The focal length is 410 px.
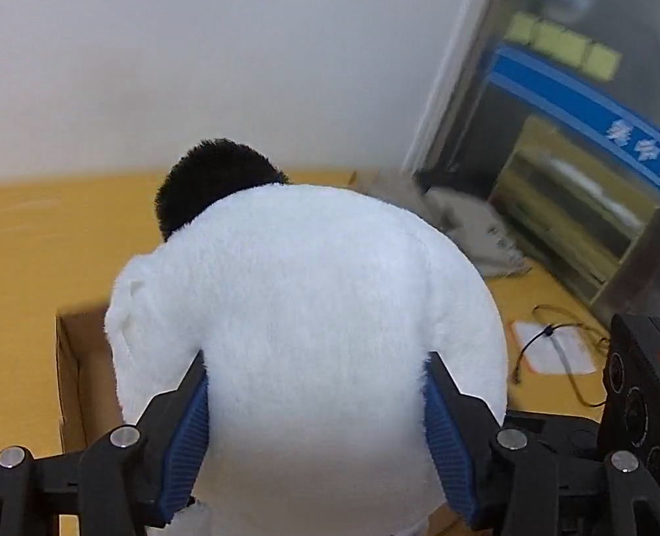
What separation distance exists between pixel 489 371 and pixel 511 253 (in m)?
0.790

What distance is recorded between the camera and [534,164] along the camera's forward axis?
2.998 feet

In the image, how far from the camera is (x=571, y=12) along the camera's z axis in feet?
2.303

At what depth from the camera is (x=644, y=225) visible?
0.687 m

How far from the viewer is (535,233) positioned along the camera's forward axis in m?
0.947

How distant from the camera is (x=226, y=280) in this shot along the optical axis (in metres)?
0.117

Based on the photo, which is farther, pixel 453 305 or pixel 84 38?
pixel 84 38

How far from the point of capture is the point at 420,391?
110 millimetres

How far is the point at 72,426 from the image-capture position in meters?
0.296

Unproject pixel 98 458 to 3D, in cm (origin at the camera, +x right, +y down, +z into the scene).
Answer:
(-4.5, 3.8, 6.4)

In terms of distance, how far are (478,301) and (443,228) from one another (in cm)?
69.8

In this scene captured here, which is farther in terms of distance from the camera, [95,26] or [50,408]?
[95,26]

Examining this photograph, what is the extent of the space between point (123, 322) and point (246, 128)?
711 millimetres

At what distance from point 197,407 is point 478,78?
1087 mm

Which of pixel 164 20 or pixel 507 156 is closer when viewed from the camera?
pixel 164 20

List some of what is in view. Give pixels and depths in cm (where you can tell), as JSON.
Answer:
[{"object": "loose black cable", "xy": [548, 331]}, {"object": "open brown cardboard box", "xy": [78, 382], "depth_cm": 37.3}]

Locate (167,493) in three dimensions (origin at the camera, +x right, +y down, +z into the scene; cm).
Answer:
(-3.1, 4.4, 6.5)

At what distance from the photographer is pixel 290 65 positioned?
710 mm
